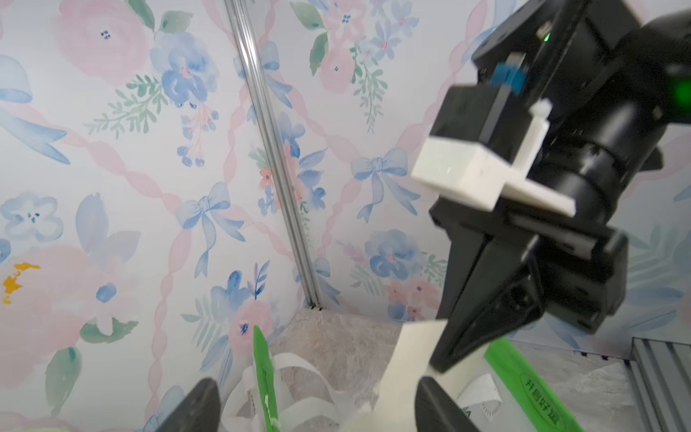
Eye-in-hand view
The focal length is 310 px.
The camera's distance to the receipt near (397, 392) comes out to 17.6 centimeters.
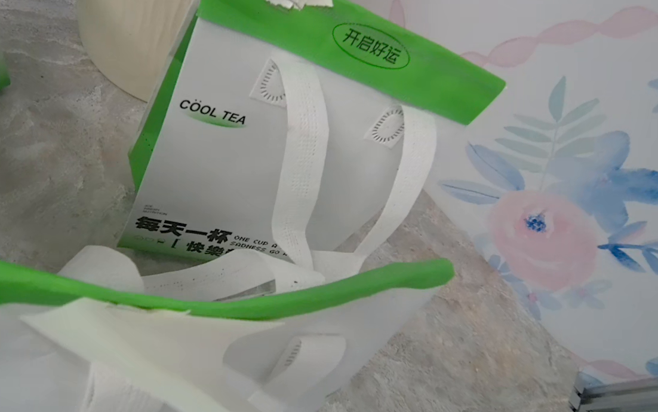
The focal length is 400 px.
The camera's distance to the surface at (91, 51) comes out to 44.2 centimeters.
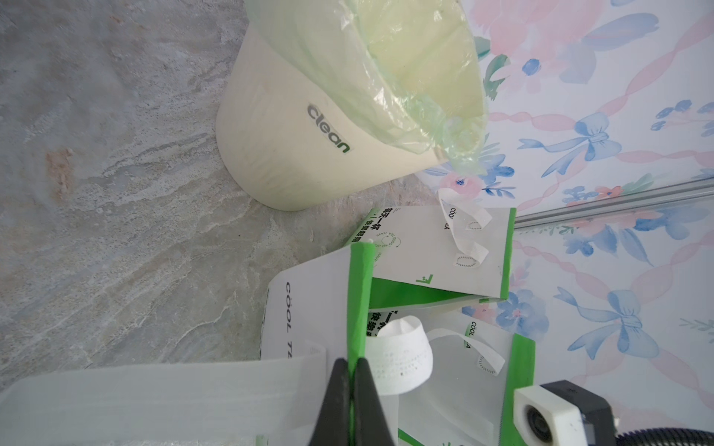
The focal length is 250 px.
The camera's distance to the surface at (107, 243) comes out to 28.3 centimeters.
